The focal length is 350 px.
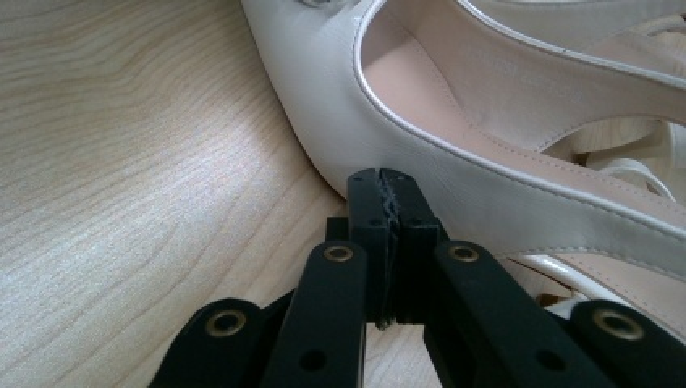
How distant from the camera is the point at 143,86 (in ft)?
0.356

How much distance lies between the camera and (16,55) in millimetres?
97

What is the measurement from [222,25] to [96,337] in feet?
0.350

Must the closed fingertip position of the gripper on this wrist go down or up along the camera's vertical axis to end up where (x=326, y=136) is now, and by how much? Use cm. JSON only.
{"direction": "up", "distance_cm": 2.0}

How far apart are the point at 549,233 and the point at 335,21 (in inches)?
2.98

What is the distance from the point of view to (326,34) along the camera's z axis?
9.9 cm

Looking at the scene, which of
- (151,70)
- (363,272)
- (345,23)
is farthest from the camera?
(151,70)

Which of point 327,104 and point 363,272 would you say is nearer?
point 363,272

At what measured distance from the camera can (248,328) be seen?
0.186 ft

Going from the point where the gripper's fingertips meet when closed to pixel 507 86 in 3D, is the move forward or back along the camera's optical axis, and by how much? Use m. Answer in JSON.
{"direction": "forward", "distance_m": 0.020}

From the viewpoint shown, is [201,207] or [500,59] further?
[500,59]

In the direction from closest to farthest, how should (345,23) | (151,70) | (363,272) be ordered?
1. (363,272)
2. (345,23)
3. (151,70)

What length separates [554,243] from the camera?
0.079 meters

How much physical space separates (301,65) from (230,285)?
0.225 feet

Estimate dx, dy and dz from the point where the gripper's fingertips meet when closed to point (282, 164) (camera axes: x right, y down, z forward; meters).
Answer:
(-0.031, -0.012, 0.009)

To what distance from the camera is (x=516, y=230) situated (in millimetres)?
81

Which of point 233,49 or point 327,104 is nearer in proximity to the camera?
point 327,104

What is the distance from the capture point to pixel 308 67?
0.105 metres

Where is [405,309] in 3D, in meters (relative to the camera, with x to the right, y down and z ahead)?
(0.014, 0.027, 0.081)

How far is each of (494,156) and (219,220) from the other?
0.079 metres

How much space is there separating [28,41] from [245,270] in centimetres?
9.0

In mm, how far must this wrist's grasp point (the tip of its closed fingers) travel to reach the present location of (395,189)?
27

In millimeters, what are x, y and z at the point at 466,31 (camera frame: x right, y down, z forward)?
(47, -61, 132)

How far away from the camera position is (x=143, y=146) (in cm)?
10.3

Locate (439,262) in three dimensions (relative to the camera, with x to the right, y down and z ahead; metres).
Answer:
(0.019, 0.013, 0.068)

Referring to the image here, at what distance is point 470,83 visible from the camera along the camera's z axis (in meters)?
0.140
